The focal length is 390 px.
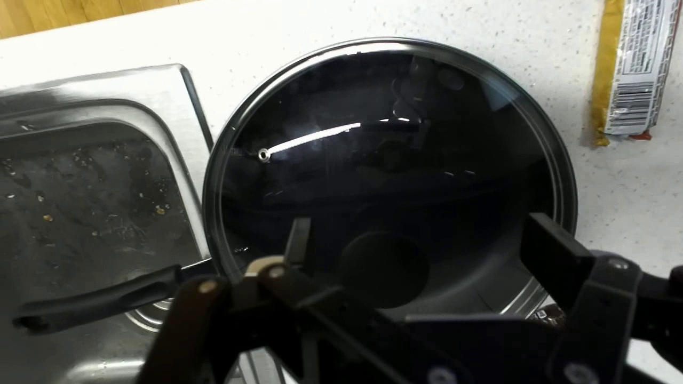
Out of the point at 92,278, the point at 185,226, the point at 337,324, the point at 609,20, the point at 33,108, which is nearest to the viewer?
the point at 337,324

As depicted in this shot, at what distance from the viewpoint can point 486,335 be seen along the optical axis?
8.7cm

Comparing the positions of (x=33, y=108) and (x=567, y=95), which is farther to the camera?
(x=33, y=108)

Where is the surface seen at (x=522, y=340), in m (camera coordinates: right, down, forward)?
(0.039, 0.033, 0.085)

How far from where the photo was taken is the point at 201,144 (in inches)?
13.82

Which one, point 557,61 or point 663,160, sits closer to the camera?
point 557,61

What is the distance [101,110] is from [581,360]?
1.299ft

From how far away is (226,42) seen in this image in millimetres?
319

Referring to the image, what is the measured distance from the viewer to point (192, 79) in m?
0.33

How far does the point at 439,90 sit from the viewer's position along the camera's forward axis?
0.31m

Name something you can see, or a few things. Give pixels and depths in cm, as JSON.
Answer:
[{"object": "knob", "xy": [386, 269], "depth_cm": 24.3}]

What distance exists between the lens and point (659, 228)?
346 millimetres

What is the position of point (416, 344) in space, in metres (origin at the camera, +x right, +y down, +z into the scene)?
(0.014, 0.031, 0.077)

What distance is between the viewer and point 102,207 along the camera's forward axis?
1.754ft

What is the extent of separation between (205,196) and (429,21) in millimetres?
220

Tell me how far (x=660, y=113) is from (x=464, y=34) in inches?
6.69

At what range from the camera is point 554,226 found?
0.474 ft

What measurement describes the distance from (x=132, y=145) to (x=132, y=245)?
0.501 feet
